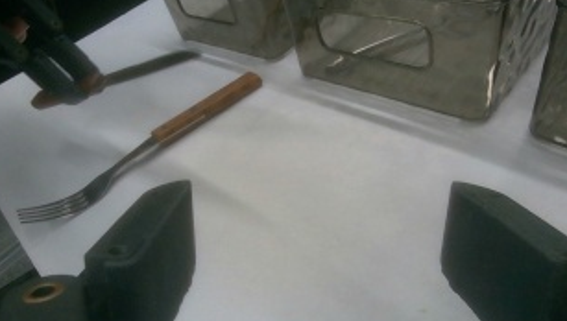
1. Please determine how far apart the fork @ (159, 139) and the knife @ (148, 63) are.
0.151 m
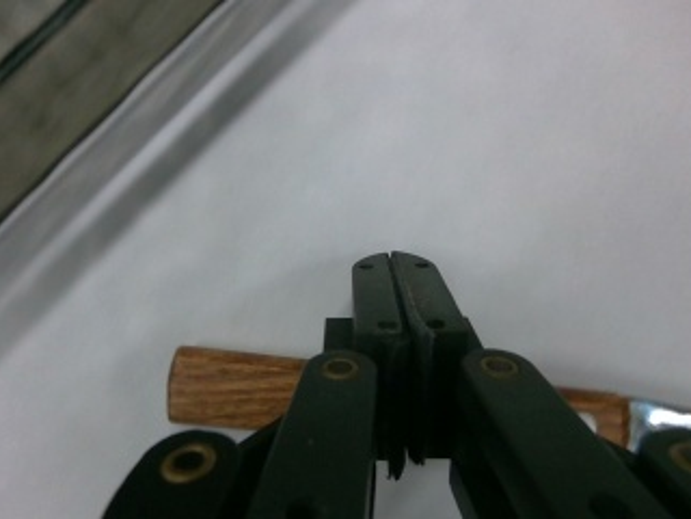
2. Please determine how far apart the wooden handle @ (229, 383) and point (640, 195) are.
0.105 m
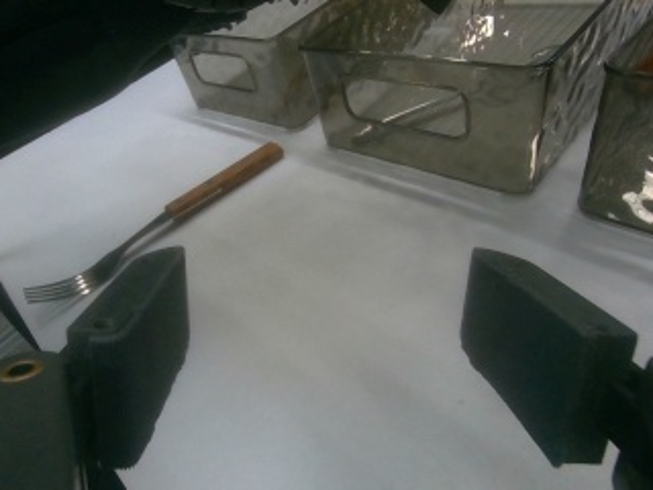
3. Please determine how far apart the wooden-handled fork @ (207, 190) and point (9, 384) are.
0.264 m
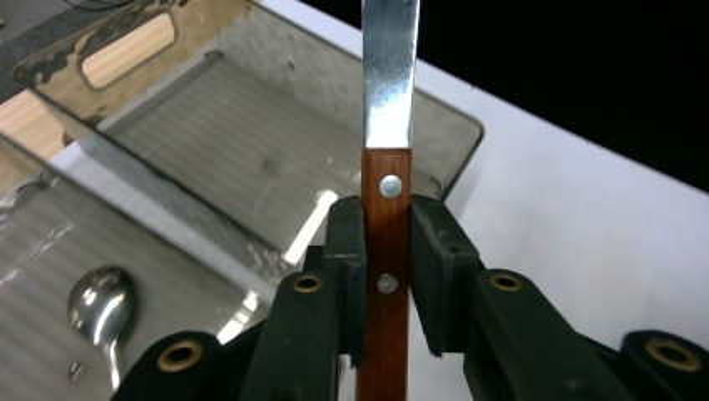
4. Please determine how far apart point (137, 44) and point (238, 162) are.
0.117 m
